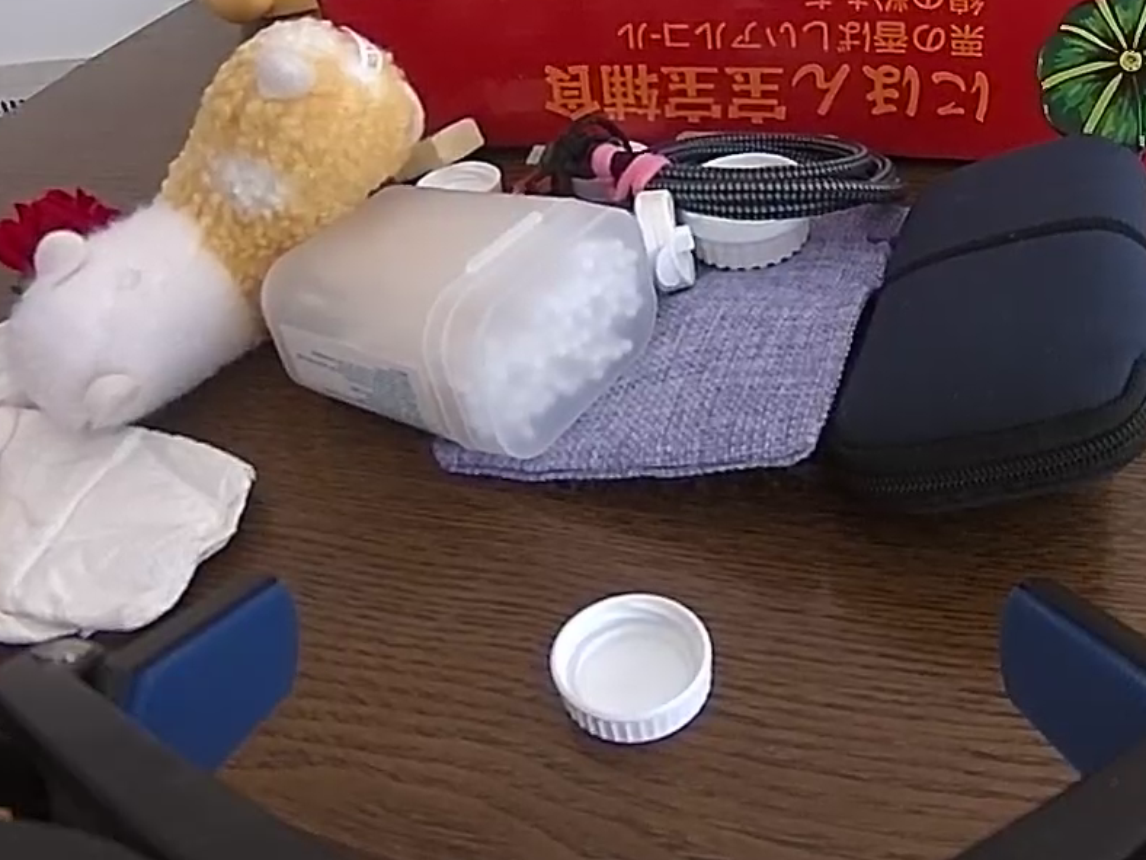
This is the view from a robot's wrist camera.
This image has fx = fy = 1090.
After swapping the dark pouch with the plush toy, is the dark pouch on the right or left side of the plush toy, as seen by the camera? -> left
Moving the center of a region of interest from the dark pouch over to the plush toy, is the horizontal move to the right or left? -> left
